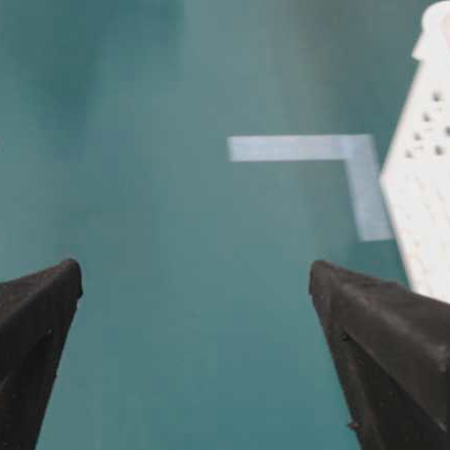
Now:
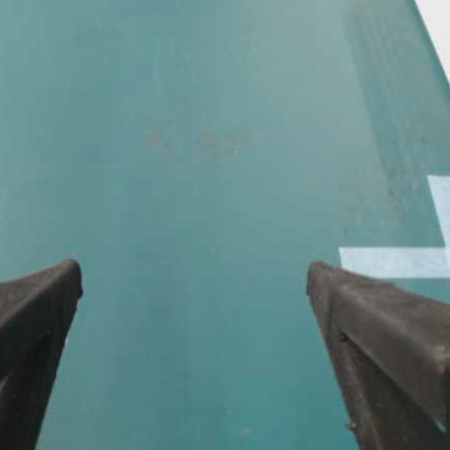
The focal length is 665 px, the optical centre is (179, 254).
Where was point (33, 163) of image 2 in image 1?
out of view
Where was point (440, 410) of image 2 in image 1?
on the gripper
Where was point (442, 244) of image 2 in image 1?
out of view
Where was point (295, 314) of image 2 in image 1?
out of view
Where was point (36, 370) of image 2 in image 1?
on the gripper
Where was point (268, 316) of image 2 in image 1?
out of view
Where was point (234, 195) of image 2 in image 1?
out of view
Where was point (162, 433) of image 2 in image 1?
out of view
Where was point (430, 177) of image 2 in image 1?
out of view
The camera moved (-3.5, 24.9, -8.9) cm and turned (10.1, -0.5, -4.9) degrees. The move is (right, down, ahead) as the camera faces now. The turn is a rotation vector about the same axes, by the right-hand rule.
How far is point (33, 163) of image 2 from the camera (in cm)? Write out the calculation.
Match in image 1: out of view, so can't triangulate
Estimated depth ≈ 34.8 cm
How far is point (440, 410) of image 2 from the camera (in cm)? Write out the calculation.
Match in image 1: it moves with the camera, so can't triangulate
Estimated depth ≈ 9.3 cm
